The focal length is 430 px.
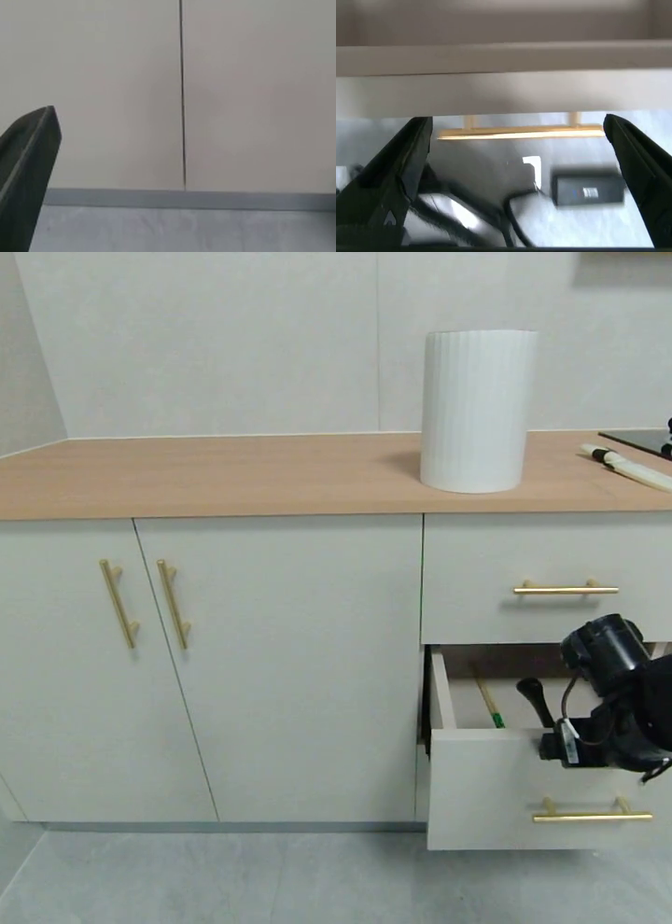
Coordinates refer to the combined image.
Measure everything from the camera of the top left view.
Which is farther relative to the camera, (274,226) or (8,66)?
(274,226)

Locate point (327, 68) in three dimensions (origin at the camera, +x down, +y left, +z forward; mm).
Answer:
(-93, -257, 674)

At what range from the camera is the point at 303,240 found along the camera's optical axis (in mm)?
893

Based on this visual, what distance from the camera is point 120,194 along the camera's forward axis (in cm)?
98.0

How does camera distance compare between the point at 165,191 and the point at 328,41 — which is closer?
the point at 328,41

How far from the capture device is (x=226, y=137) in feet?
2.57

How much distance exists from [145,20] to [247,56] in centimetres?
16.8

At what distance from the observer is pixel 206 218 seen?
97.0 centimetres

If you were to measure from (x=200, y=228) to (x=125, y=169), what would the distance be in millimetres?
229

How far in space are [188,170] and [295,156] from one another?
0.697 ft

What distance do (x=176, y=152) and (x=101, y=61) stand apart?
0.23 metres

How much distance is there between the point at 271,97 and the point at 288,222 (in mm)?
361

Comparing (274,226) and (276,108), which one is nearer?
(276,108)

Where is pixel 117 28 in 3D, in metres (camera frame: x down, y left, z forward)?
(-0.149, 0.076, 0.660)

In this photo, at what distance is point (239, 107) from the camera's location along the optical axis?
738mm

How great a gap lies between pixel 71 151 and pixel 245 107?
1.136ft

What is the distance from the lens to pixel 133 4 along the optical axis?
634 mm

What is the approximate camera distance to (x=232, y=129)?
771mm

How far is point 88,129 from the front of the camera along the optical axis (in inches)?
31.39

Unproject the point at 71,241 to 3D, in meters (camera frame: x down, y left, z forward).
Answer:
(0.255, 0.211, 0.934)

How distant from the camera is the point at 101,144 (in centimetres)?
81.7
